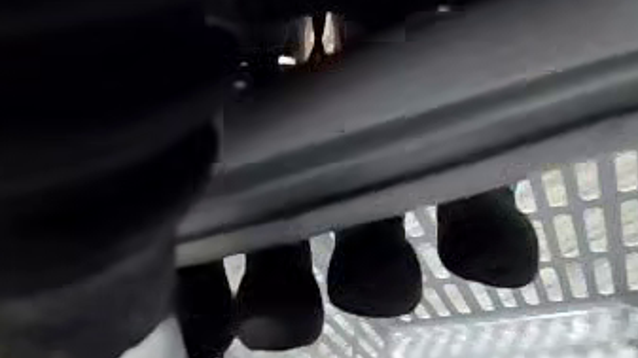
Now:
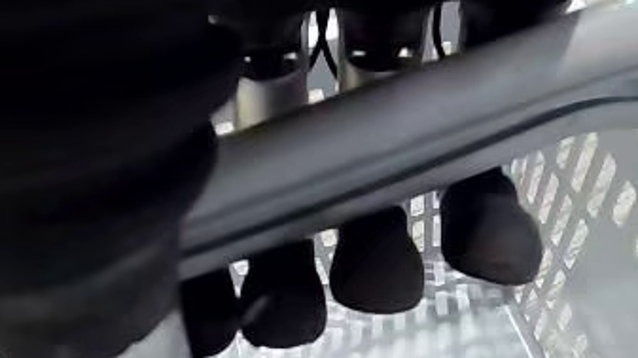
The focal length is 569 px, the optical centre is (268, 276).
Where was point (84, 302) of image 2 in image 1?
on the gripper
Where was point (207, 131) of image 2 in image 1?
on the gripper
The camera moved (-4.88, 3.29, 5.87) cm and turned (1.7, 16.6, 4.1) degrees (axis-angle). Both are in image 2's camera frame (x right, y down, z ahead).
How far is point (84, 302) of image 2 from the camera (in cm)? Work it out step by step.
In image 1: it moves with the camera, so can't triangulate
Depth by eye ≈ 6.2 cm
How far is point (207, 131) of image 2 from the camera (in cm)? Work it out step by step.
In image 1: it moves with the camera, so can't triangulate
Depth by eye ≈ 6.2 cm
